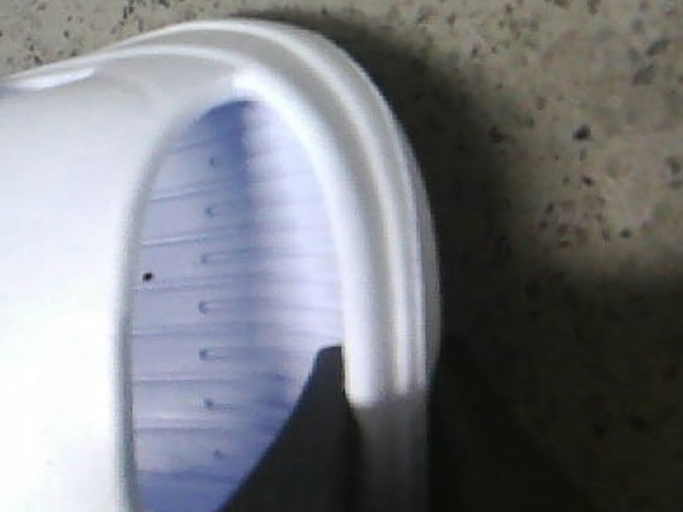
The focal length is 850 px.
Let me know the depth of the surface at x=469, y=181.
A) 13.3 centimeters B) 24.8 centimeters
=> A
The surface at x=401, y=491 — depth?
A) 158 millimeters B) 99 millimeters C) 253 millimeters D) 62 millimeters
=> B
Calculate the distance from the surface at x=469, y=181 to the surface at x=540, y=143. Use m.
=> 0.014 meters
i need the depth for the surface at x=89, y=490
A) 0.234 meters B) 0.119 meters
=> B
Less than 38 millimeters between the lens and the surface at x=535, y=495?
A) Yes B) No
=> B
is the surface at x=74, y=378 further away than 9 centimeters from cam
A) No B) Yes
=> B
